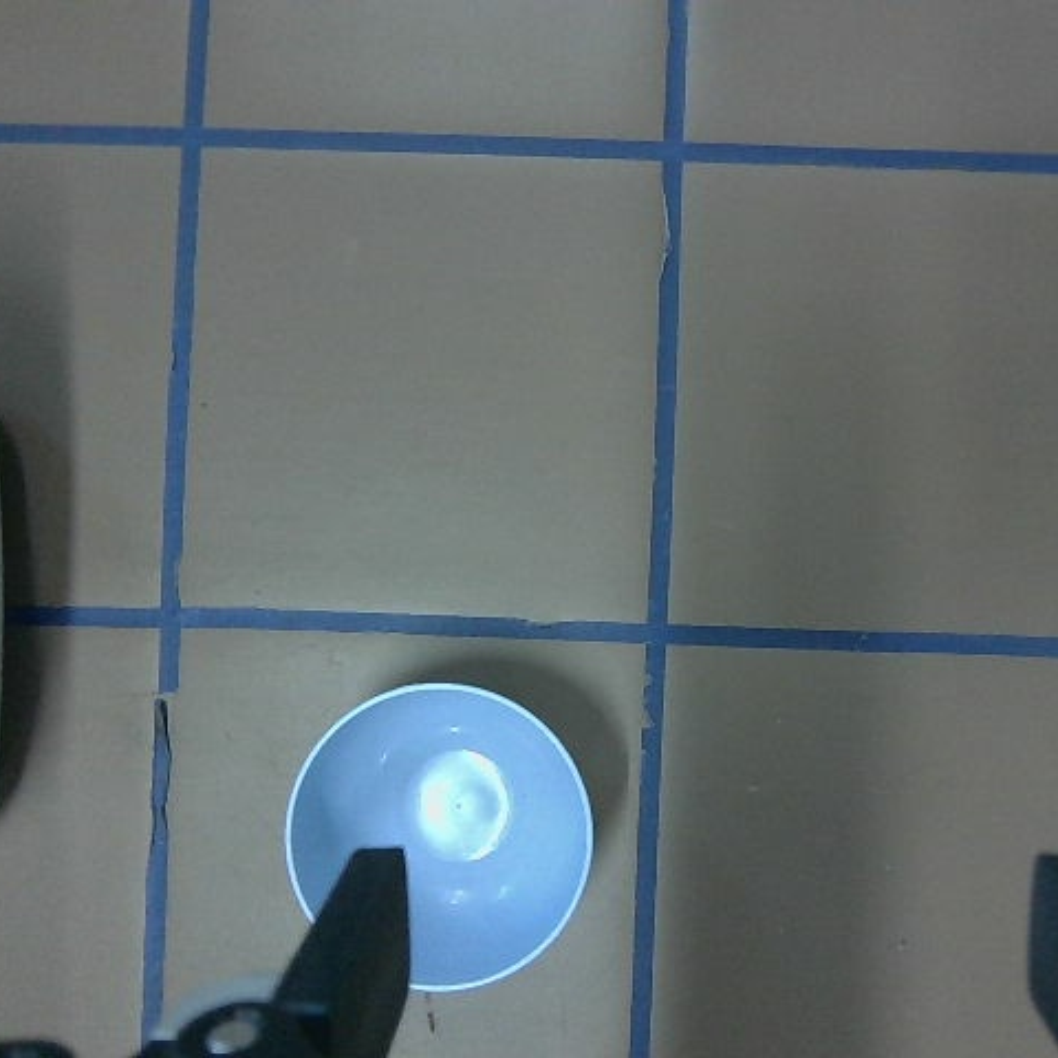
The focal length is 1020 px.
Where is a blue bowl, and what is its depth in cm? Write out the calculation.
Pixel: (439, 772)
Edges: (315, 746), (570, 915)
Size in the image = √((570 - 315)² + (915 - 746)²) = 306 px
Actual size ≈ 13.8 cm
Distance from the camera = focal length × actual size / size in the image = 1020 × 13.8 / 306 = 46.0 cm
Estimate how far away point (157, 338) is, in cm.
51.5
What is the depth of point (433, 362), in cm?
51.1
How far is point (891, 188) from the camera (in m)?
0.506
